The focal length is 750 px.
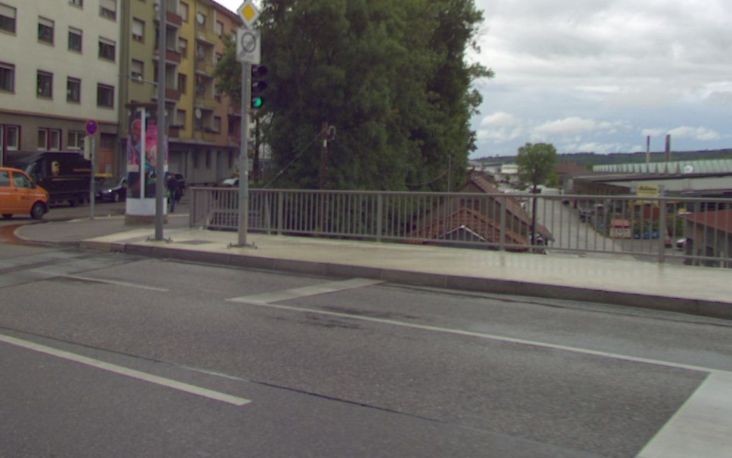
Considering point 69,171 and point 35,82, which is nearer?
point 69,171

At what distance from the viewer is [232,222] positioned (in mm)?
10600

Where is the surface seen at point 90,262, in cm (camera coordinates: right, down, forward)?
(-1035, 130, 2745)

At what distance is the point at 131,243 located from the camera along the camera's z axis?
20.7 metres

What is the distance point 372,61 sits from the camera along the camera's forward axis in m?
32.9

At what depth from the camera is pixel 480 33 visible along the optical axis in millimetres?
64460

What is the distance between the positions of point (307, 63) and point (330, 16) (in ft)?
7.35

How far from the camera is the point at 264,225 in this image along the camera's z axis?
10.5 metres

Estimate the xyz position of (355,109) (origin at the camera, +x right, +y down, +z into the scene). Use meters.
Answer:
(-0.58, -6.15, 40.02)

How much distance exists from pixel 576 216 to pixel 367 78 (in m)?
21.3

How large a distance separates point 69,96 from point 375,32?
22312 millimetres

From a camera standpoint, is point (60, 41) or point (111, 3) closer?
point (60, 41)

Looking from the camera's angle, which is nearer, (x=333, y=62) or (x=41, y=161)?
(x=41, y=161)

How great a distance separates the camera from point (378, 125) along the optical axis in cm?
3513

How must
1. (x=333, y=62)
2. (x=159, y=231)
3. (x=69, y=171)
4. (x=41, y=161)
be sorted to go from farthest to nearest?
1. (x=69, y=171)
2. (x=333, y=62)
3. (x=41, y=161)
4. (x=159, y=231)

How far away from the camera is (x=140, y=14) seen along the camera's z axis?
51555mm

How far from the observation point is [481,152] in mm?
13602

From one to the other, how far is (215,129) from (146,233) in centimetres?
4989

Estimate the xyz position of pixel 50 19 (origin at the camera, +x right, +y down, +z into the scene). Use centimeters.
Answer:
(-1814, -1173, 4072)

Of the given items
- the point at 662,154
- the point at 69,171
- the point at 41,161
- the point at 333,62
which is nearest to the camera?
the point at 662,154

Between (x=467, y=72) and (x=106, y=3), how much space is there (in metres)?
28.9

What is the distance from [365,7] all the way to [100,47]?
2144 cm

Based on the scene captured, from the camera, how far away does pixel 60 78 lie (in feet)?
139
